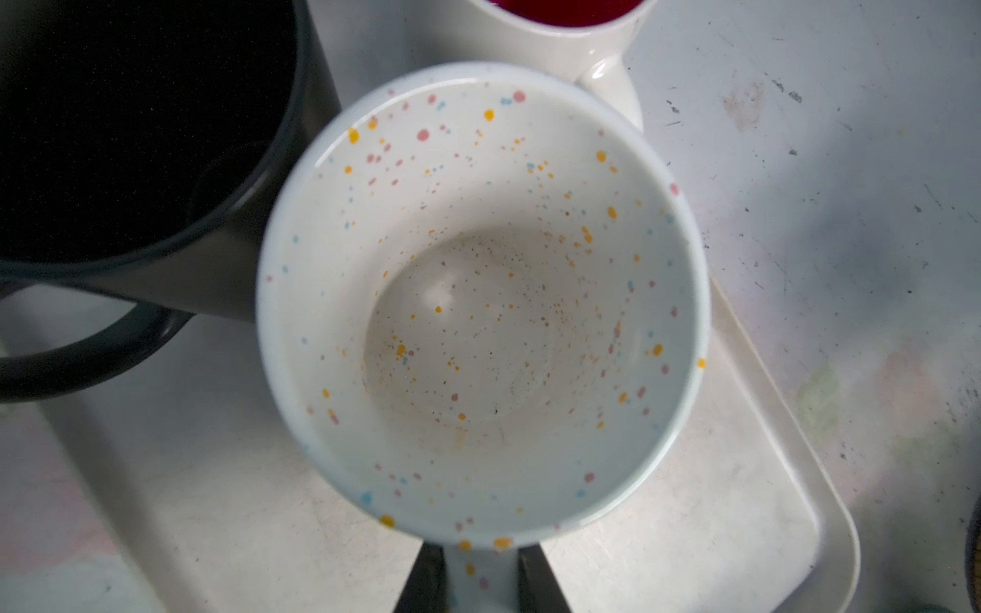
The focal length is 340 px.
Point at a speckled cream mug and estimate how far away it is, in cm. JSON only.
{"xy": [482, 305], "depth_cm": 15.2}
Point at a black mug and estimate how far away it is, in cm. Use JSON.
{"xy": [100, 96], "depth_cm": 10.1}
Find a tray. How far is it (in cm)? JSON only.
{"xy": [733, 535], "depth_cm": 17.6}
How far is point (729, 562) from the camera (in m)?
0.175
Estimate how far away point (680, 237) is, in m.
0.070
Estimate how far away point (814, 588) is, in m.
0.183
